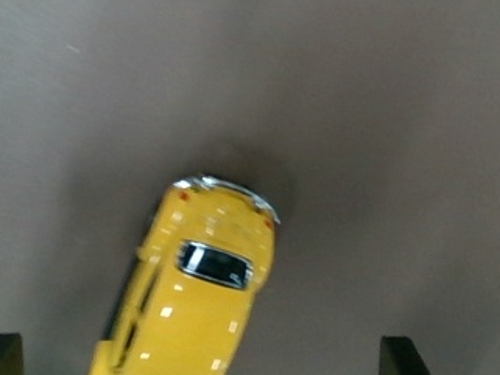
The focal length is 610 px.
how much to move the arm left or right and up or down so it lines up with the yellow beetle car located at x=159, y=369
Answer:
0.7 inches left, 1.0 inches down.
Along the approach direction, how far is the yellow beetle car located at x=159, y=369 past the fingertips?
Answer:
Approximately 1.5 inches.
